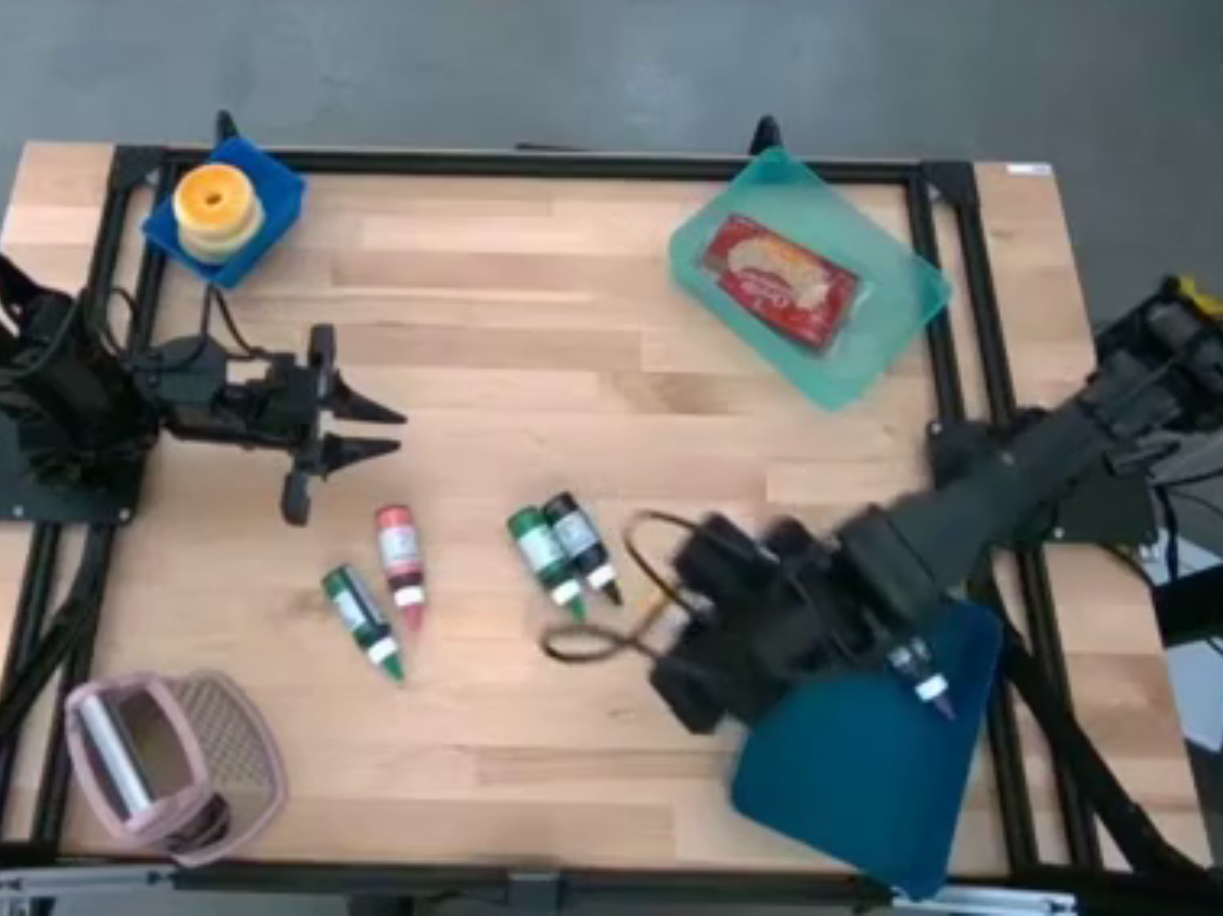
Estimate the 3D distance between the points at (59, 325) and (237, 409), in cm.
20.0
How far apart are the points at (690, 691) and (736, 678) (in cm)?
8.8
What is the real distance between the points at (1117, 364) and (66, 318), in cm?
71.1
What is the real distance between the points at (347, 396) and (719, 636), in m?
0.430
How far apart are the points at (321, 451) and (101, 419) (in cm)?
18.7
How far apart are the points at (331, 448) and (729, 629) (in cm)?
40.9
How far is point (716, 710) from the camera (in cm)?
73.0
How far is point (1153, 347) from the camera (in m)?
0.677
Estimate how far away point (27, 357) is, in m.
0.749
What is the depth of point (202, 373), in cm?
85.0
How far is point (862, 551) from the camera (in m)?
0.633
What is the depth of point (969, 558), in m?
0.620
